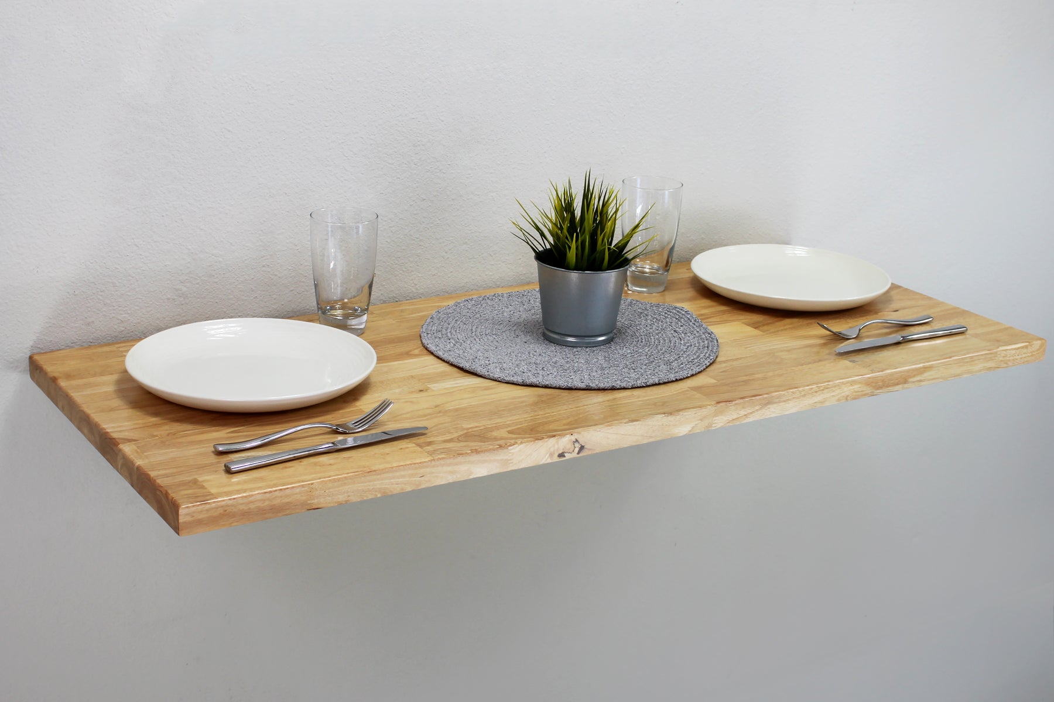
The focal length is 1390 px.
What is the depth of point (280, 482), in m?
1.326
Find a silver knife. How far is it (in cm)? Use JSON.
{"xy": [318, 450], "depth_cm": 137.8}
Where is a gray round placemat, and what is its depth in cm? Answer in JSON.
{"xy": [570, 367], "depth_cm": 160.7}
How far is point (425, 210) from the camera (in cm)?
184.5
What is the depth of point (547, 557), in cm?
215.8
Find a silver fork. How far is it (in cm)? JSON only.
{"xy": [336, 427], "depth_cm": 142.8}
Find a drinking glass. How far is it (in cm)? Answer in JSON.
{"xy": [344, 264], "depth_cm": 164.8}
